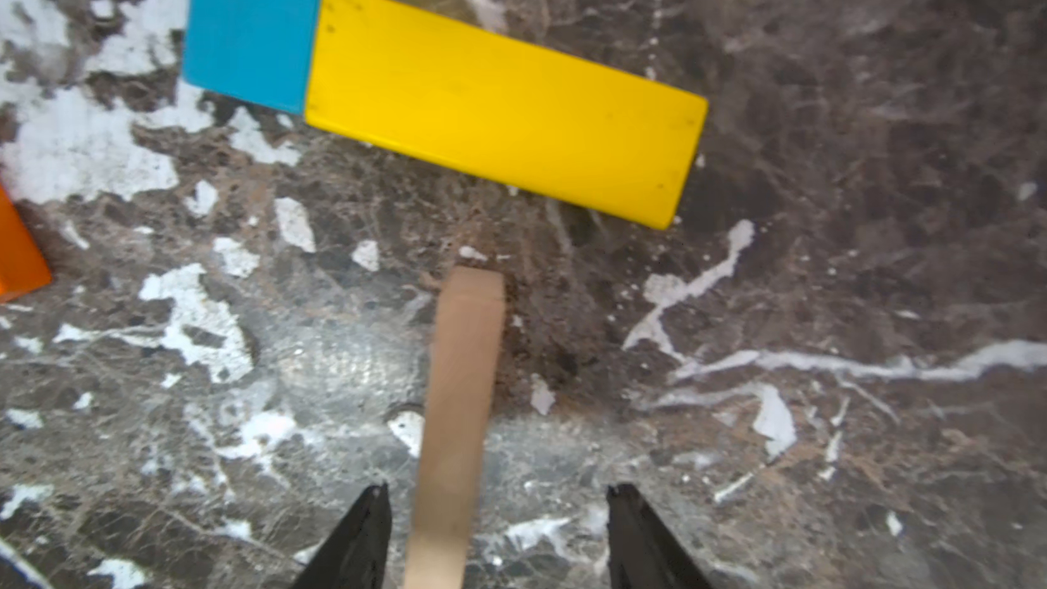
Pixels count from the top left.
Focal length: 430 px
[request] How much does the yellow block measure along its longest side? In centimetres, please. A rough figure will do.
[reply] 9 cm, roughly.
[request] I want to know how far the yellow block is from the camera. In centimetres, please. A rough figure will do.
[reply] It's roughly 10 cm from the lens.
